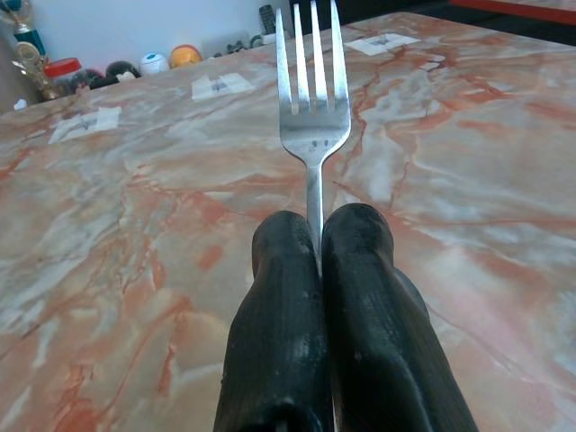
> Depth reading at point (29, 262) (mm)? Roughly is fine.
roughly 309 mm
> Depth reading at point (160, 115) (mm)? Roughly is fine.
roughly 543 mm
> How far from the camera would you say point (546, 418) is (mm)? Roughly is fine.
roughly 156 mm
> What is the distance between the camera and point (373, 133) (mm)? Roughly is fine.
roughly 381 mm
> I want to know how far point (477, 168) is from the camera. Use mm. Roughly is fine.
roughly 304 mm
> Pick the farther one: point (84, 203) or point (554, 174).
point (84, 203)
